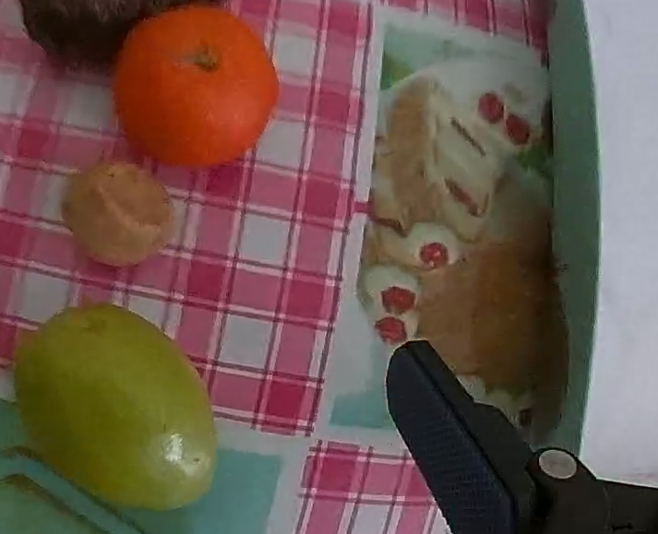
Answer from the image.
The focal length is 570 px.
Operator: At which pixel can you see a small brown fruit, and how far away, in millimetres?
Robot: x=119, y=213, 115 millimeters
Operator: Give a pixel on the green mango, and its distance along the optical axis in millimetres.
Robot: x=115, y=407, 104 millimeters
